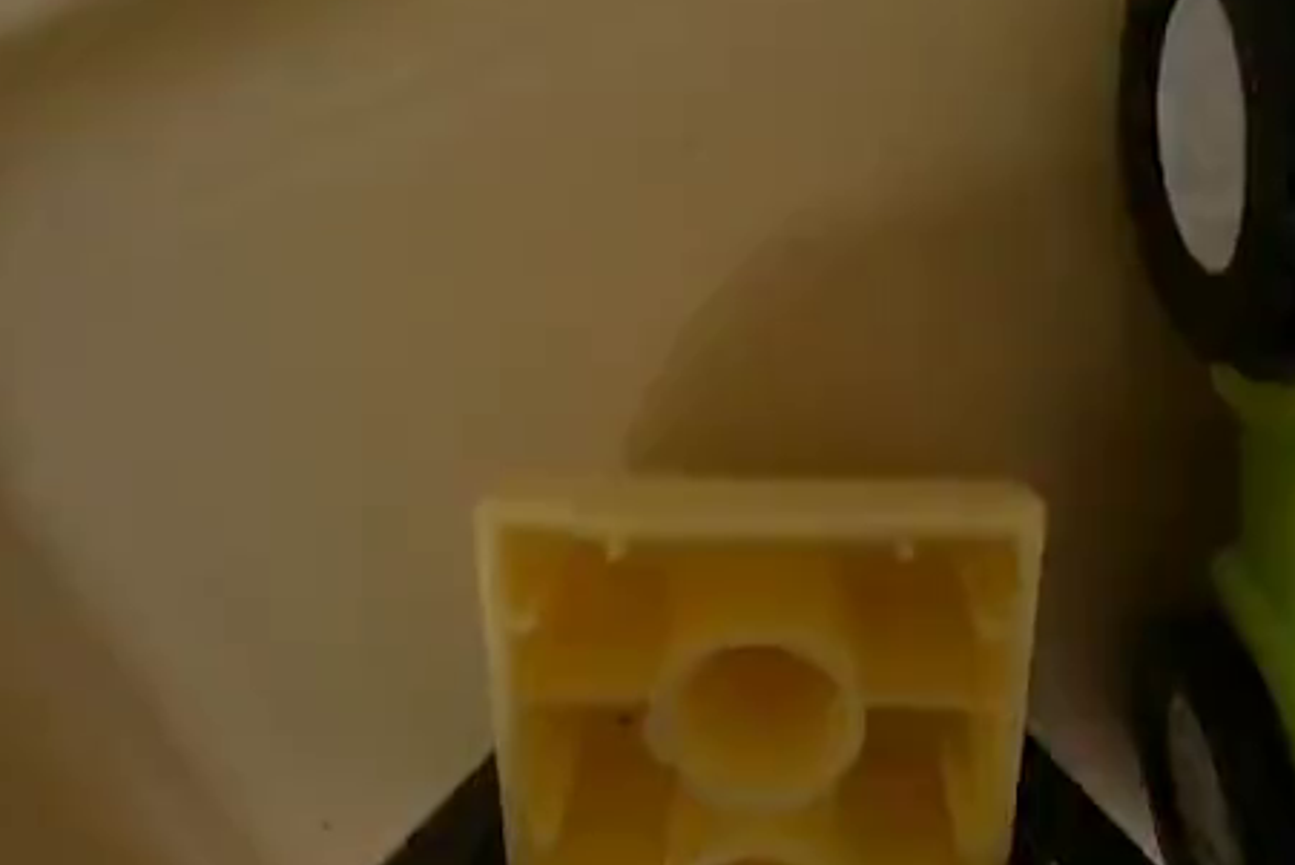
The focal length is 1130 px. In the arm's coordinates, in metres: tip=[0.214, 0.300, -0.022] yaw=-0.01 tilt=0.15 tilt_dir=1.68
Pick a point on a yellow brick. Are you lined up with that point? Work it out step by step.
Yellow brick: at (759, 783)
Going straight down, the gripper lands at: (759, 786)
Gap right in the picture ≈ 0.001 m
Gap up in the picture ≈ 0.017 m
Picture right, in the arm's axes = (cos(yaw), sin(yaw)) = (cos(-0.01), sin(-0.01)) = (1.000, -0.010)
Picture up, in the arm's axes = (-sin(yaw), cos(yaw)) = (0.010, 1.000)
Move = gap right × picture right + gap up × picture up = 0.001 × (1.000, -0.010) + 0.017 × (0.010, 1.000) = (0.001, 0.017) m
Goal = tip + move = (0.214, 0.300) + (0.001, 0.017) = (0.215, 0.317) m
Distance to move = √(0.001² + 0.017²) = 0.017 m
Lined up (within 0.02 m)? 0.017 < 0.02, so yes
